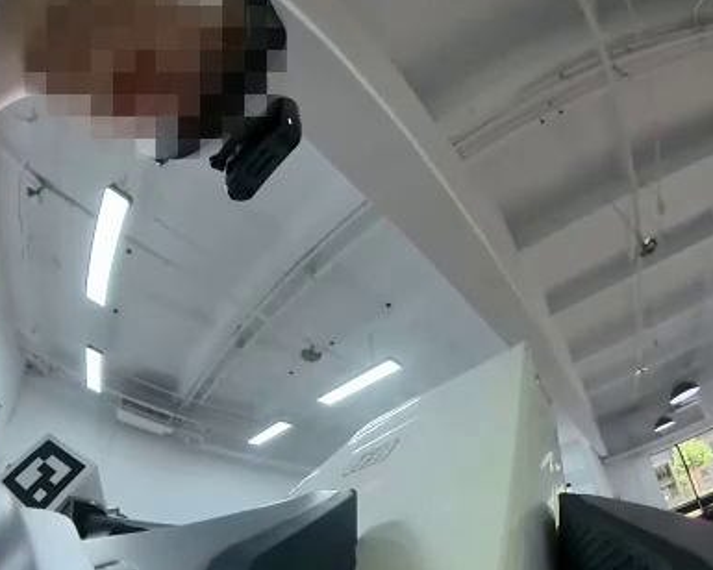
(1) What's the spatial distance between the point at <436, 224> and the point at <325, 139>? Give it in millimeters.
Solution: 450 mm
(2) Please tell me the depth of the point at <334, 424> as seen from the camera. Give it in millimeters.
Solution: 5639 mm
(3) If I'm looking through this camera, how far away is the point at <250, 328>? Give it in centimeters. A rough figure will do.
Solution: 334 cm
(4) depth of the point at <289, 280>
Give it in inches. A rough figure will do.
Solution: 110 in
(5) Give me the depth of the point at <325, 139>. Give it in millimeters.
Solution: 837 mm
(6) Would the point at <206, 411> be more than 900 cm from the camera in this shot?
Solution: nope
